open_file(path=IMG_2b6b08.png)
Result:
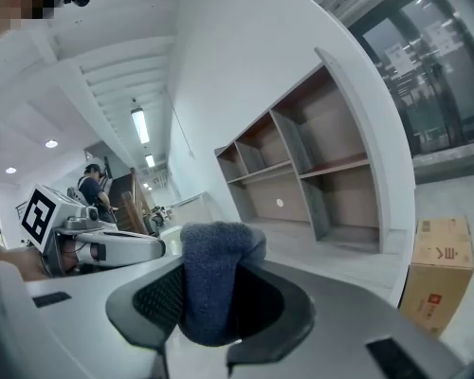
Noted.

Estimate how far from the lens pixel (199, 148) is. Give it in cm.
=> 163.4cm
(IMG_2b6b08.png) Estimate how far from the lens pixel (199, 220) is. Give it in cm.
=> 177.2cm
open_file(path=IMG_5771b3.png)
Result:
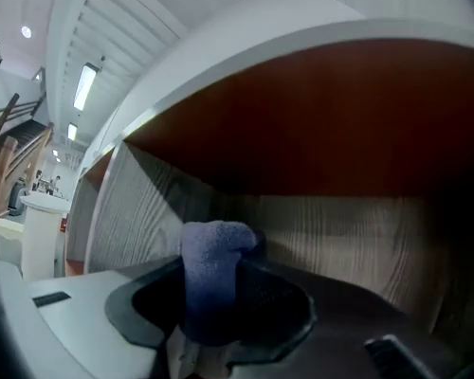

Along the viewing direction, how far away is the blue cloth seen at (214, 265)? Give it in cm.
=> 7.6cm
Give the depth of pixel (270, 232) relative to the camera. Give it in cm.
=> 14.9cm
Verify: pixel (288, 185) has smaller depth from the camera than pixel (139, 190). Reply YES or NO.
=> NO
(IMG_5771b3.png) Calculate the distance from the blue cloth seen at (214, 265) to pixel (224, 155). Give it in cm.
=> 6.4cm
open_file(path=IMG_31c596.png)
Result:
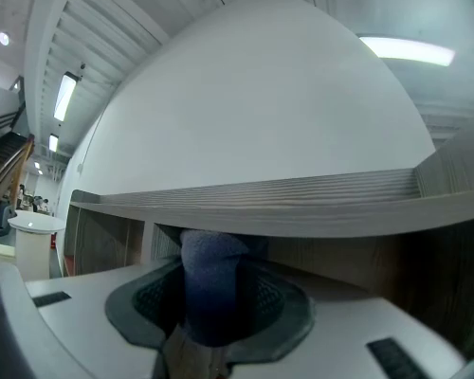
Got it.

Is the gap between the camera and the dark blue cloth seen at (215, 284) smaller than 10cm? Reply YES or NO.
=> YES
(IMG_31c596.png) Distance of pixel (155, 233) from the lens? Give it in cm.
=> 8.7cm
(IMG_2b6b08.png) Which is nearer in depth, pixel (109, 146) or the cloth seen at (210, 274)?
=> the cloth seen at (210, 274)
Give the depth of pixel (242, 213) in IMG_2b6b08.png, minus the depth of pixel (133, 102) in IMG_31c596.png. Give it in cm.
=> 47.6cm
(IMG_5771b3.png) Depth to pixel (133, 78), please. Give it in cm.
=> 136.6cm
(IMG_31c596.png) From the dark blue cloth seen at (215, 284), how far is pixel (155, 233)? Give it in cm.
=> 5.2cm
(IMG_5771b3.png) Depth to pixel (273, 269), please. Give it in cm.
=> 7.1cm
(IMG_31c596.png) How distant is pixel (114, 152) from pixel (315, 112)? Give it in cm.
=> 77.8cm
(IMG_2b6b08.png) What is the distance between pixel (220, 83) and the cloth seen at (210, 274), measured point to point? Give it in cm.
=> 111.1cm
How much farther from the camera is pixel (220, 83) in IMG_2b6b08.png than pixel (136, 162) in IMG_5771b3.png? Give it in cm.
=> 77.4cm
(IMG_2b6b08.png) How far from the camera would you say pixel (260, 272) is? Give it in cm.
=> 7.1cm
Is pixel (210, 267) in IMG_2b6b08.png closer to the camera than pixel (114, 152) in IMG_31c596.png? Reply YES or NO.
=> YES
